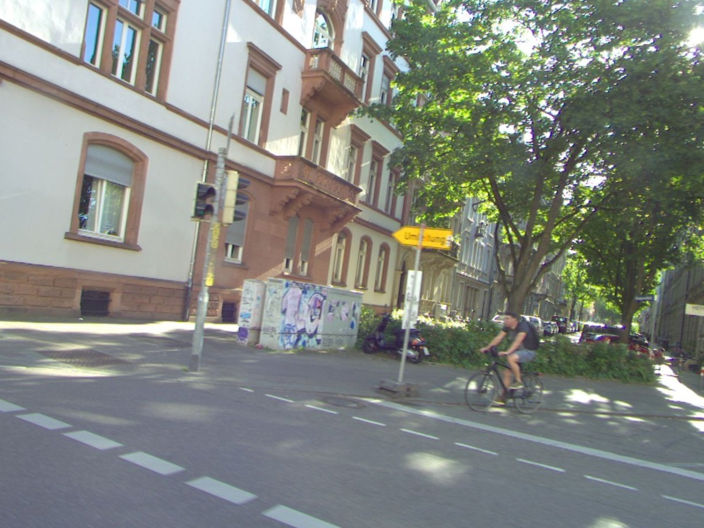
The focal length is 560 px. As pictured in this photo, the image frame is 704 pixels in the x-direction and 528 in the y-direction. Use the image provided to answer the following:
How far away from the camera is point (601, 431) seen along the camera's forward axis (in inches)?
393

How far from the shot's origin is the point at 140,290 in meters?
14.3

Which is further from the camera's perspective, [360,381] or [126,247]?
[126,247]

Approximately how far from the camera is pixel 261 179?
60.8 feet

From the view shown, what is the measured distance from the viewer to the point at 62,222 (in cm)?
1216

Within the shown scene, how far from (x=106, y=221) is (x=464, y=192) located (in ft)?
56.3

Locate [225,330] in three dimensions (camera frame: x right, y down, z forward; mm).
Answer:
(-3613, 1826, 15642)

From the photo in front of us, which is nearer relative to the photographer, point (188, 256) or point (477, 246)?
point (188, 256)

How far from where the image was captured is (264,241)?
1929cm

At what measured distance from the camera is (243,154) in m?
17.8

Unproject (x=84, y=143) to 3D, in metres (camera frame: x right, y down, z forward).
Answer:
(-6.22, -2.70, 12.52)

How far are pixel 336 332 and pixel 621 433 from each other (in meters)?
7.08

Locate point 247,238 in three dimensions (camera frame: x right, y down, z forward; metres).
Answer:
(-3.50, -0.81, 18.51)

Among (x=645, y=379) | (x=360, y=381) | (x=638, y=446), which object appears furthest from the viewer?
(x=645, y=379)

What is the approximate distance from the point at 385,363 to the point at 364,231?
13.4m

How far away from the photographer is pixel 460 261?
4304 centimetres

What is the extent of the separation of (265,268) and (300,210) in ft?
9.70

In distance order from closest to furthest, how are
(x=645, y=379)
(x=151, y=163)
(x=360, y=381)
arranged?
1. (x=360, y=381)
2. (x=151, y=163)
3. (x=645, y=379)

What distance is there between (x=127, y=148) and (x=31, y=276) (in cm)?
400

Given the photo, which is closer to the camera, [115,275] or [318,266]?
[115,275]

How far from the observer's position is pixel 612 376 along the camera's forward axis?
18889 millimetres

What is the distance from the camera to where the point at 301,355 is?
13.0 meters

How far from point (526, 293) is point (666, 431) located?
11220 millimetres
